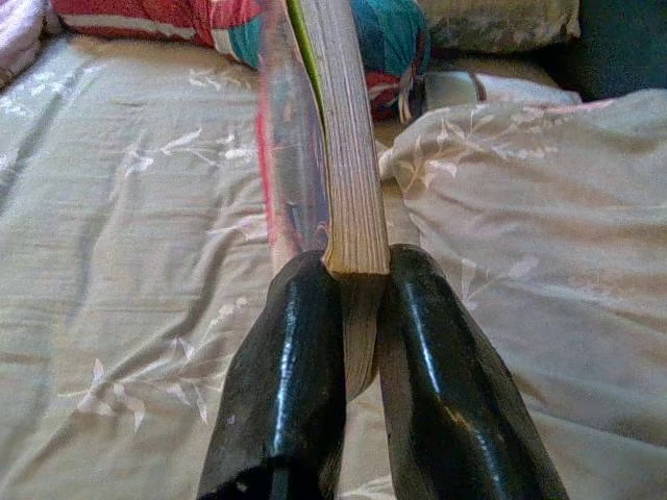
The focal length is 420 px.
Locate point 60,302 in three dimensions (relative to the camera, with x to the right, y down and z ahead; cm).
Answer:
(-27.5, 5.5, 41.9)

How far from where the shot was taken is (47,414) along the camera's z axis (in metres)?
0.341

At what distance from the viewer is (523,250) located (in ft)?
1.147

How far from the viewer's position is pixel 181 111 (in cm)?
65.6

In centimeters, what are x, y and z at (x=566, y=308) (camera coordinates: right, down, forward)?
(17.6, 4.5, 30.5)

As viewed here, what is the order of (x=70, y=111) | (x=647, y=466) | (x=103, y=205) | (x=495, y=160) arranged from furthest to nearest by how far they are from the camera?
(x=70, y=111)
(x=103, y=205)
(x=495, y=160)
(x=647, y=466)

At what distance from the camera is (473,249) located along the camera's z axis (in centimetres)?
37.2

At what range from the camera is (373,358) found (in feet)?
0.324

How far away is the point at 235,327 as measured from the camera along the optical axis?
40.4cm

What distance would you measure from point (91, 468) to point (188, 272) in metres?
0.198

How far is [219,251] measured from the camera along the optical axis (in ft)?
1.549

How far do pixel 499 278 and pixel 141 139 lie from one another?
0.533 metres

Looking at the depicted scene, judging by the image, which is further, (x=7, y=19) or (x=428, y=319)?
(x=7, y=19)

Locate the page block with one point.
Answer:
[343,156]

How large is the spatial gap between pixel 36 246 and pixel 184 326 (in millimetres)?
216

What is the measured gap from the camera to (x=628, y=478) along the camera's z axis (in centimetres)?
23.3

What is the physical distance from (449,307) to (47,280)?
48.7cm
